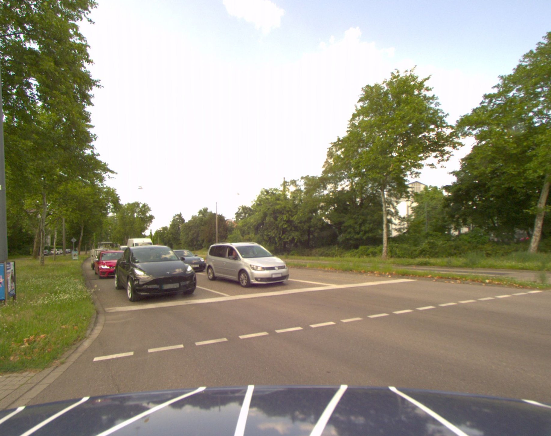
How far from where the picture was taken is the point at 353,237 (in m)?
28.1

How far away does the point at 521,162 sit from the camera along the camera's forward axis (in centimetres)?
1996

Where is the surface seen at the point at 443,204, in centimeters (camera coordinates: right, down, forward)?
(1646, -116, 2918)

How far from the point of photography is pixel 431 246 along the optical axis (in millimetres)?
24694

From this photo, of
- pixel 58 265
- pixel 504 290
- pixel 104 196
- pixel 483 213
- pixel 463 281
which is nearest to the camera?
pixel 504 290

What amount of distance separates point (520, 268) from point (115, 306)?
1913 cm

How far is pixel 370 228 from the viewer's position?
88.9ft

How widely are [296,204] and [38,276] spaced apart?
25.2 meters

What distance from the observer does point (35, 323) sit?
492cm

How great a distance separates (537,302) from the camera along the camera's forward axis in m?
7.39

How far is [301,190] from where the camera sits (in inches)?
1392

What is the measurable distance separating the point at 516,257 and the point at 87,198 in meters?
42.4

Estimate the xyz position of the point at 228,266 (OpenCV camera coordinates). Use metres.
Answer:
(-1.87, 1.85, 10.30)

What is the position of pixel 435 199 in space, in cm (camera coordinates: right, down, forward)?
(3766, -402, 7009)

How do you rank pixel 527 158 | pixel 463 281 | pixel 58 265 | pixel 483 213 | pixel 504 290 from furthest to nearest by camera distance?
pixel 483 213 → pixel 58 265 → pixel 527 158 → pixel 463 281 → pixel 504 290

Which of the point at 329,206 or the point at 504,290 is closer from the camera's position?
the point at 504,290

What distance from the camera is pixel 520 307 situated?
6963 mm

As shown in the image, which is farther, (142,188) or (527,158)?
(142,188)

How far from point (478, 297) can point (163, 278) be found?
29.2 feet

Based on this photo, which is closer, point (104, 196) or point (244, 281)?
point (244, 281)

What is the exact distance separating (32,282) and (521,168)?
2838cm

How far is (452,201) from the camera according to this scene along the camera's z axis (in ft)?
93.8

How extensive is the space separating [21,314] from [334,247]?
2723cm
